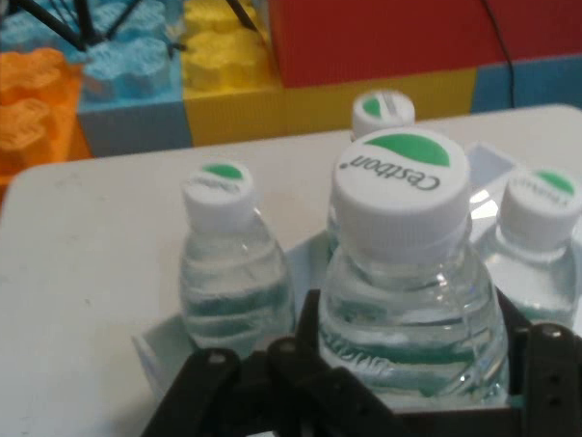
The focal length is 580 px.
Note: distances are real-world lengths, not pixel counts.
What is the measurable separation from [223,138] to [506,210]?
70.0cm

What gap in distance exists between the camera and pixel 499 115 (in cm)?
63.3

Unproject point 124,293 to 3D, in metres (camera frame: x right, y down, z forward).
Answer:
(-0.132, 0.060, 0.466)

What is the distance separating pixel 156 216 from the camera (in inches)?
20.95

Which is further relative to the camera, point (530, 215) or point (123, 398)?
point (123, 398)

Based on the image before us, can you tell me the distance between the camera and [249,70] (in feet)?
2.878

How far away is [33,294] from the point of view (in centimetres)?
46.9

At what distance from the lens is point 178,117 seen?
885 mm

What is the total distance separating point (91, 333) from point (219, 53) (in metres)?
0.563

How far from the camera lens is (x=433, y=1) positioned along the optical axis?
82.5cm

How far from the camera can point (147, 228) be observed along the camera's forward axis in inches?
20.54

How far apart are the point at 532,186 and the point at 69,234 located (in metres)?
0.401

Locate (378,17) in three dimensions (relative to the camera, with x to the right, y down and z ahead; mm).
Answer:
(123, -284, 827)

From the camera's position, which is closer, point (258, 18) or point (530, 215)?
point (530, 215)

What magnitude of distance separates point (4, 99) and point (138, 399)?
60.7cm

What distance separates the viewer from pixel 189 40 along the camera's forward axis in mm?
929

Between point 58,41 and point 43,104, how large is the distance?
0.193 metres

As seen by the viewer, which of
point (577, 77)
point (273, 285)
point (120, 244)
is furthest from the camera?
point (577, 77)

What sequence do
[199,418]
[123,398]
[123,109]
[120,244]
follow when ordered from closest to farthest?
1. [199,418]
2. [123,398]
3. [120,244]
4. [123,109]

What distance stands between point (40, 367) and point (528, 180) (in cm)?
34.7

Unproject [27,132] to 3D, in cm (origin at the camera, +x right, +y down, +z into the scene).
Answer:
(-33.6, -11.0, 75.2)

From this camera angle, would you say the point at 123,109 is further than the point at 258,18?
No

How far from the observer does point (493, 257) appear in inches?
10.82
